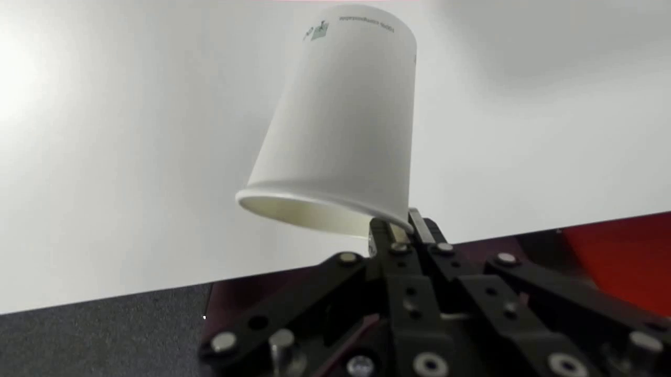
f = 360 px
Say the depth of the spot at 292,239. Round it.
It's about 36 centimeters away.
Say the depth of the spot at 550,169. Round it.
It's about 32 centimeters away.
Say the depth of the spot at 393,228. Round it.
It's about 14 centimeters away.
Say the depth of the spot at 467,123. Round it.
It's about 29 centimeters away.
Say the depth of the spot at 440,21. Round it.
It's about 25 centimeters away.
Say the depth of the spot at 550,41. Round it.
It's about 26 centimeters away.
